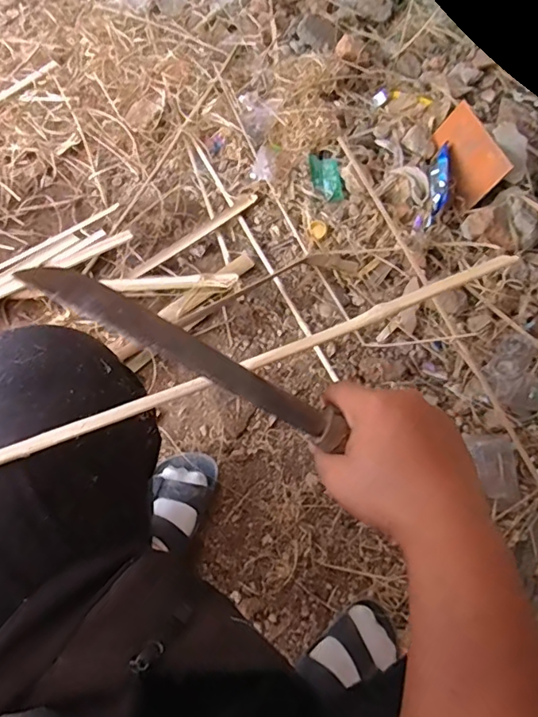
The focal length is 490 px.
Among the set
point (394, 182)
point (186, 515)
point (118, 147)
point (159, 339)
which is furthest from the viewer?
point (118, 147)

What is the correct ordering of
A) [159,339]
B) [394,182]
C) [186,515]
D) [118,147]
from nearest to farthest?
[159,339] → [186,515] → [394,182] → [118,147]

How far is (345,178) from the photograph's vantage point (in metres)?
0.999

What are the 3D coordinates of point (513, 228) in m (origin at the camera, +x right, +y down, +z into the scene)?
(0.457, -0.245, 0.924)

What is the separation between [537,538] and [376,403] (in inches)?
23.35

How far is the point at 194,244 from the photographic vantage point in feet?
3.235

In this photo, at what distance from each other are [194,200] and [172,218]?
0.203 feet

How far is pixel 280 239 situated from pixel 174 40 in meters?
0.595

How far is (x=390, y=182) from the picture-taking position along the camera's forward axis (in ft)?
3.199

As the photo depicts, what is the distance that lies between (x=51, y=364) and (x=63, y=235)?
69.0 cm

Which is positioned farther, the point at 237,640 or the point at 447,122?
the point at 447,122

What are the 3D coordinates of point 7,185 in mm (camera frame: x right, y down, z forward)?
(-549, -362, 1035)

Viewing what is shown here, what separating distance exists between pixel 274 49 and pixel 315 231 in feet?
1.714

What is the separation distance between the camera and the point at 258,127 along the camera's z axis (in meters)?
1.061

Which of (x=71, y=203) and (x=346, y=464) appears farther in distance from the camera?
(x=71, y=203)

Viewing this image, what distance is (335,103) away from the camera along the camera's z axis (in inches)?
42.72

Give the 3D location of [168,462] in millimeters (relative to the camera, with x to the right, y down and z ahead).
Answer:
(-156, 161, 767)

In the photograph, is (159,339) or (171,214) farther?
(171,214)

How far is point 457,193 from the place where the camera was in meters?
0.977

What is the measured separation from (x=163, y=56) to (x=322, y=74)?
37.3 cm

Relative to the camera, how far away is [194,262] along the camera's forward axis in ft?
3.245

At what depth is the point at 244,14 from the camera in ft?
4.078

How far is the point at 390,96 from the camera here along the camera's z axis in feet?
3.712
